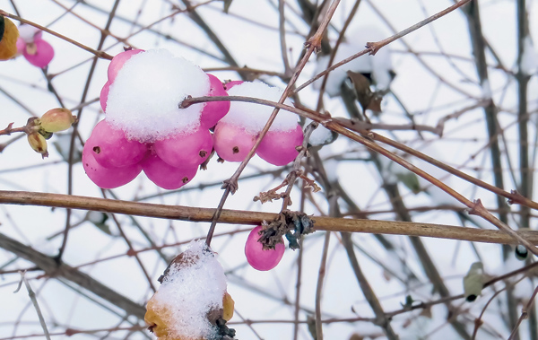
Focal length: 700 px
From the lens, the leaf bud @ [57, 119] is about 0.138 meters away.
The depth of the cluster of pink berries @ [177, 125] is 0.131 meters.
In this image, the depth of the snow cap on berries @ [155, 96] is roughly 0.134 meters.
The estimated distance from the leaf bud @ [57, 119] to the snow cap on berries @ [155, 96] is 0.021 meters.
